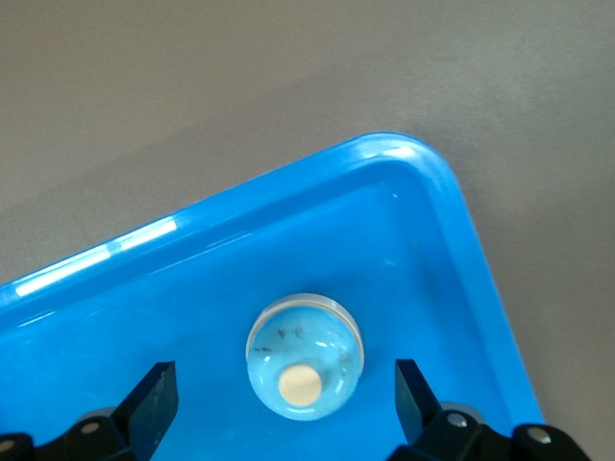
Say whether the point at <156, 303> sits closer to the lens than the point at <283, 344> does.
no
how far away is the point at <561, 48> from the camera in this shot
195 millimeters
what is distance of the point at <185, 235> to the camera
181 millimeters
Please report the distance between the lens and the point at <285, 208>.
193 millimeters
